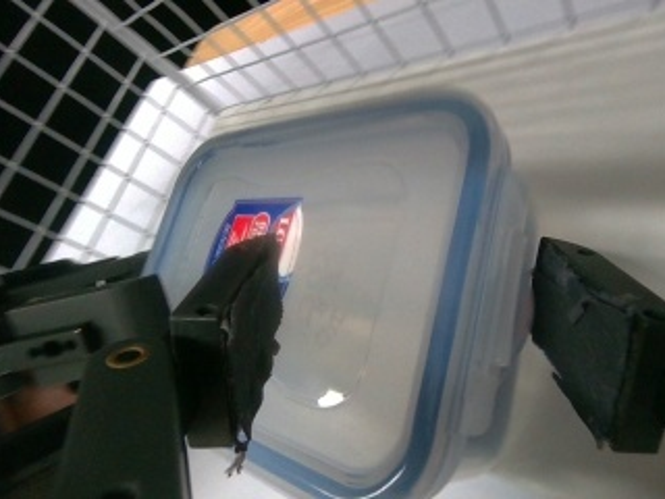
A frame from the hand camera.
Using depth, how far is the spot at (283, 217) from the spot at (329, 244)? In centimetres, please. Reply in plain English.

Approximately 1.8 cm.

How much distance separates the camera from the spot at (535, 477)? In centimetres, please. Reply in plain English.

Its depth is about 11.0 cm.

Which is the far one, the spot at (649, 418) or the spot at (329, 244)? Reply in plain English.

My answer is the spot at (329, 244).

Find the depth of the spot at (192, 346). In centimetres, please. Reply in plain English.

The depth is 7.0 cm.

Guess how far the spot at (244, 102) is from the lens. In centimetres, please. Reply in plain English.

30.1 cm.

